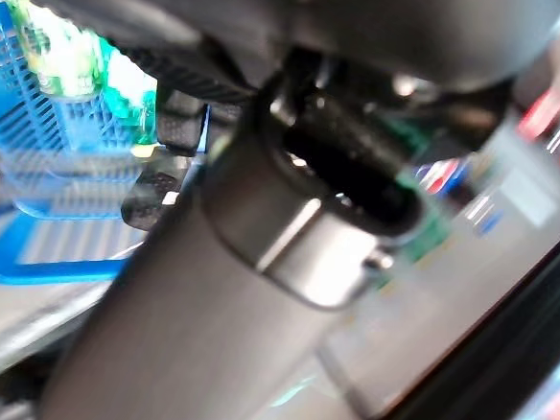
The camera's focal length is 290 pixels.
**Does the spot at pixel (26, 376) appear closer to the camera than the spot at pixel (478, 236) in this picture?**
Yes.

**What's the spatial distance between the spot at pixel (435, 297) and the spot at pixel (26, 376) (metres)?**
0.705 m.

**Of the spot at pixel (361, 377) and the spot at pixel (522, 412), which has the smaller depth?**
The spot at pixel (522, 412).

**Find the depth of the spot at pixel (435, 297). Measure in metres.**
0.620 m.

